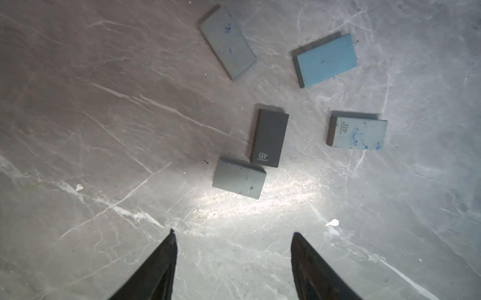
lateral offset of the grey eraser at (353, 132) from the gripper fingers? [cm]
right: 10.1
How far must the end effector move forward until its tips are level with the grey eraser at (353, 132)? [cm] Digits only.
7.1
Looking through the wrist camera, do I go up or down to face the grey eraser at (353, 132) head-on?
up
